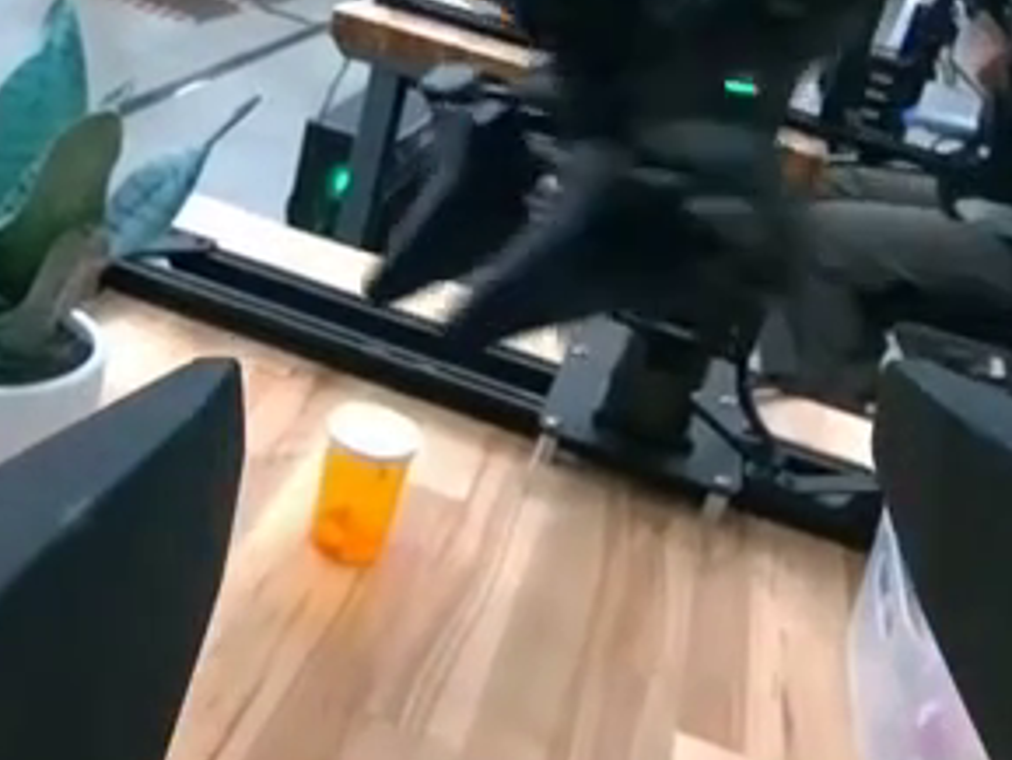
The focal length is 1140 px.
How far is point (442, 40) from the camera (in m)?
1.76
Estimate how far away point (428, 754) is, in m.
0.48
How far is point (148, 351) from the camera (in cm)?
71.4
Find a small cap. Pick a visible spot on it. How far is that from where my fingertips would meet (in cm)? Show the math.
Where the fingertips would meet: pixel (585, 418), depth ≈ 11.0 cm
Small cap: pixel (376, 432), depth ≈ 58.0 cm
Ahead = object depth − fingertip depth = 58.0 − 11.0 = 47.0 cm
Right of the fingertips ≈ -6.3 cm
Down from the fingertips ≈ 9.0 cm
Total distance = √(ahead² + right² + down²) = √(47.0² + (-6.3)² + 9.0²) = 48.3 cm
